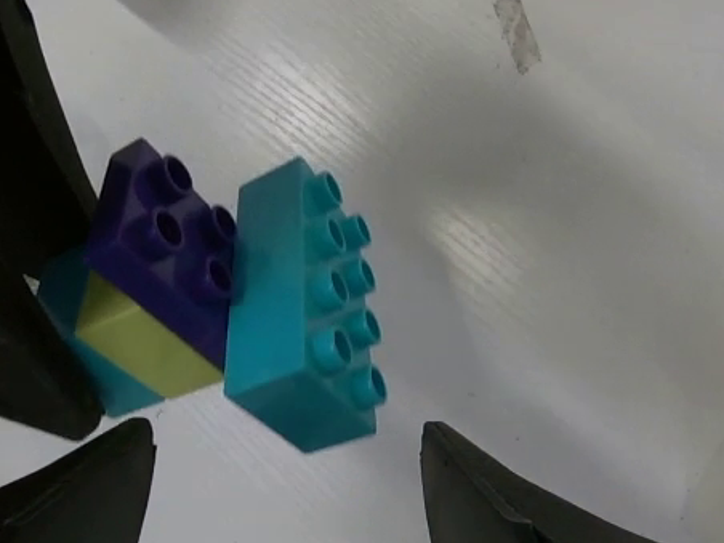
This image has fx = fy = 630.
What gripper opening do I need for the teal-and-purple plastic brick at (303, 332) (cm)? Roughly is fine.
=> 3 centimeters
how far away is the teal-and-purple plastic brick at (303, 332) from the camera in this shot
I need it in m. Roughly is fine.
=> 0.12 meters
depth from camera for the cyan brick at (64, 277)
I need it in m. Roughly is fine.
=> 0.15 meters
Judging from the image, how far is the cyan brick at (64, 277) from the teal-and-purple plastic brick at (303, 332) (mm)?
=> 62 millimeters
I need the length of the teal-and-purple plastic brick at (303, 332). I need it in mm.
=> 71 millimeters
